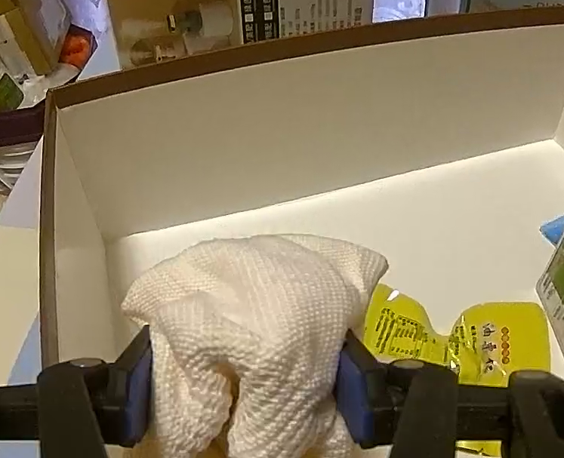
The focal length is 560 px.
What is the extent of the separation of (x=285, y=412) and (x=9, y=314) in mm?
239

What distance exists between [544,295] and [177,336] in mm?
236

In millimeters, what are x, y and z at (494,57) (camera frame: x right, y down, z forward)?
(129, -101, 309)

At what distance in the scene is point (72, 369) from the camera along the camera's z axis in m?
0.096

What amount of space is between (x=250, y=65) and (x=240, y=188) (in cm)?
8.2

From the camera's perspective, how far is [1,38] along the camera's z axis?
2.522ft

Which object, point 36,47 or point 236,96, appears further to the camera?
point 36,47

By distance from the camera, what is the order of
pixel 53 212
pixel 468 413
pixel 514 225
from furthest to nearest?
pixel 514 225
pixel 53 212
pixel 468 413

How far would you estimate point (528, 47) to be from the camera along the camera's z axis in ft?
1.016

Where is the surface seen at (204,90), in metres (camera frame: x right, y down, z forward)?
(-0.038, -0.070, 0.274)

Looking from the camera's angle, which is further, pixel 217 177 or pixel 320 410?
pixel 217 177

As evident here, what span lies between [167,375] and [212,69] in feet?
0.604

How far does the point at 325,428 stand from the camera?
0.129 metres

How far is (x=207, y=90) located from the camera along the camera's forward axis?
27.5 centimetres

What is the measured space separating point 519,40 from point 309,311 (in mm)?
262

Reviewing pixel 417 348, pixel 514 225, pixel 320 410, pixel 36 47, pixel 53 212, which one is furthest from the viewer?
pixel 36 47

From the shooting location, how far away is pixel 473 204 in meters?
0.345

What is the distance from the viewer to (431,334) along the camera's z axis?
0.893 feet

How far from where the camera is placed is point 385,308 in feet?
0.922

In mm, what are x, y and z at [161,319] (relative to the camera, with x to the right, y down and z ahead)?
(-28, 21, 127)

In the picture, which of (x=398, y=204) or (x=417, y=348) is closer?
(x=417, y=348)

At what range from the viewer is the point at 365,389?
0.343ft
